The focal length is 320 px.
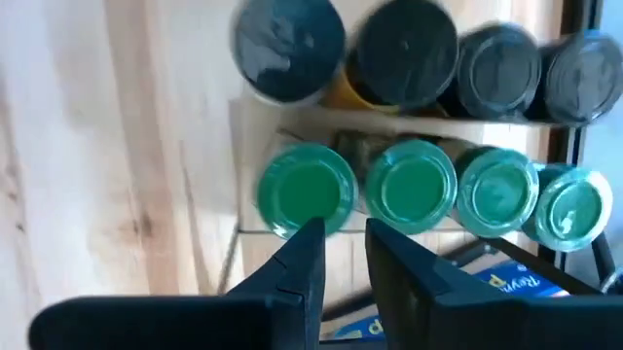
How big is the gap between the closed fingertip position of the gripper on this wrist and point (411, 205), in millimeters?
46

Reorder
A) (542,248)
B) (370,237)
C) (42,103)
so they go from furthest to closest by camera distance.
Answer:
(542,248) → (42,103) → (370,237)

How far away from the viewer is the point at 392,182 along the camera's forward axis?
139 mm

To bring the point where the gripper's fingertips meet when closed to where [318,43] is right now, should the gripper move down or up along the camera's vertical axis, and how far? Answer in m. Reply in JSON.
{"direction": "up", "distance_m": 0.069}

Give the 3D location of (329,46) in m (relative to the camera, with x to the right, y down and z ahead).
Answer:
(0.005, -0.050, 0.120)

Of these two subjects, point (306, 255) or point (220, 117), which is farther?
point (220, 117)

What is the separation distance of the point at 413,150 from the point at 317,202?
0.049m

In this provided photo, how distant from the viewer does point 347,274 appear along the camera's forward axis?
0.316 metres

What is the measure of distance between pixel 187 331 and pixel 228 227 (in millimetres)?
264

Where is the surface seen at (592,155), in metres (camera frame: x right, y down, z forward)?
(0.282, -0.023, 0.321)

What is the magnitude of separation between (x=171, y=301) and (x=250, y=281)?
0.030 meters

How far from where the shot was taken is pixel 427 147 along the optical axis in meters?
0.141

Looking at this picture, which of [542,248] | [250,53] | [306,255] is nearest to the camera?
[306,255]

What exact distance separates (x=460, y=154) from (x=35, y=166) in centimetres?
31.8

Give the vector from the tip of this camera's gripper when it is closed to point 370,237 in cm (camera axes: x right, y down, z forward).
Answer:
(0.6, 0.0, -1.3)

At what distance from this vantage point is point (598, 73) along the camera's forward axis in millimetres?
148

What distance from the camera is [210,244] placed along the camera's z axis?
0.289 m

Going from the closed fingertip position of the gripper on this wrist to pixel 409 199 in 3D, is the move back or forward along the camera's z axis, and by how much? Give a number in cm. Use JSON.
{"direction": "forward", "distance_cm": 3.3}

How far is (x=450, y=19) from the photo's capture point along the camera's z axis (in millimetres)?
127

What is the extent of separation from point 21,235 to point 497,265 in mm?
453

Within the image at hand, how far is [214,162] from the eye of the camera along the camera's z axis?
0.276 meters

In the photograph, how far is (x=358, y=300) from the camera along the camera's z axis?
1.059 ft

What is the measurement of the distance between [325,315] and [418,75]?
0.875 ft

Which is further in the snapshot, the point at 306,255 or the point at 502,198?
the point at 502,198

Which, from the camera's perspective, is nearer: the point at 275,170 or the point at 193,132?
the point at 275,170

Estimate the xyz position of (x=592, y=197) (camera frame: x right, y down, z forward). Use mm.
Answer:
(137, 10, 156)

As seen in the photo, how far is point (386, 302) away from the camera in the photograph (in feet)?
0.271
